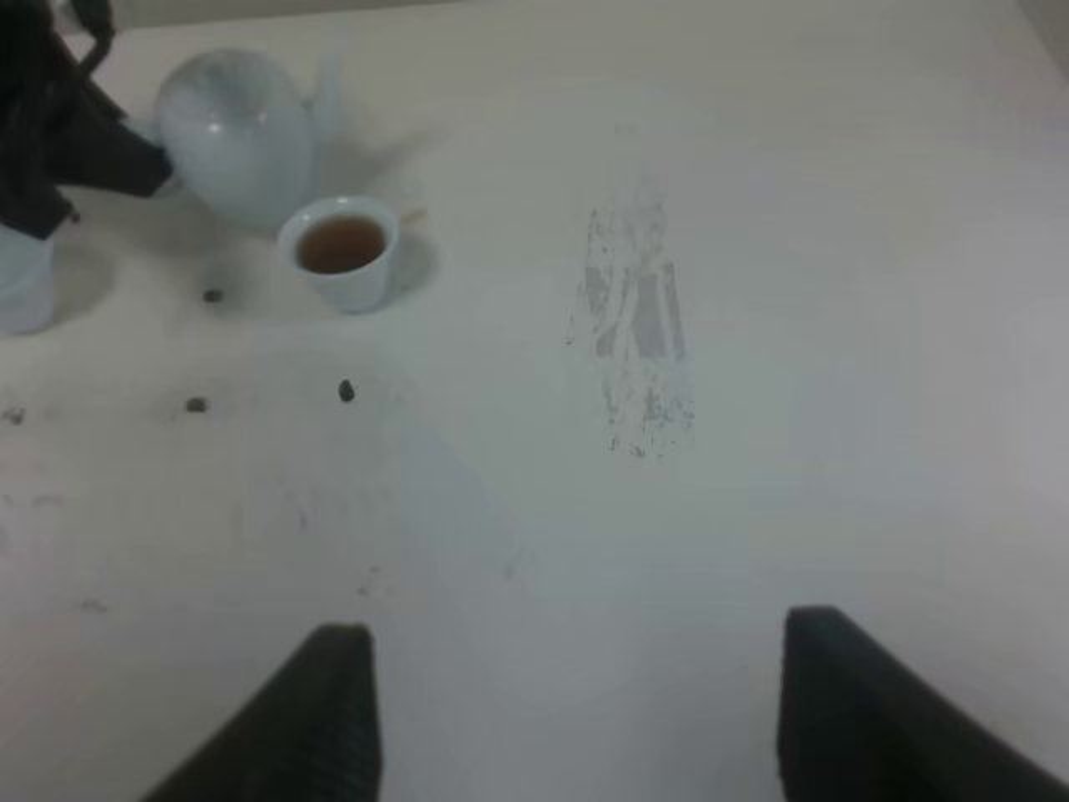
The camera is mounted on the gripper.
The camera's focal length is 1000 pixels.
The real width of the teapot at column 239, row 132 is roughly 8.0 cm.
